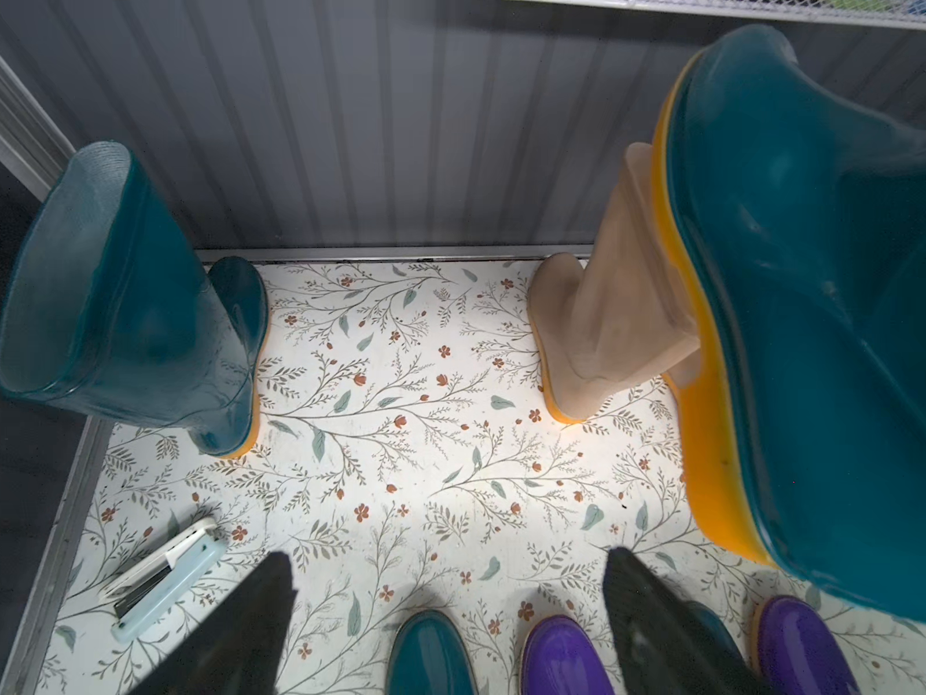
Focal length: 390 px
### If the arm is centered on the dark teal rain boot at (428,664) and needs to be centered on the beige boot at (613,324), does it move right or left in the camera view?
A) left
B) right
B

### After a horizontal flip of the picture, which one should I tell a viewer is the rightmost, the beige boot at (613,324) or the dark teal rain boot at (428,664)?
A) the beige boot
B) the dark teal rain boot
B

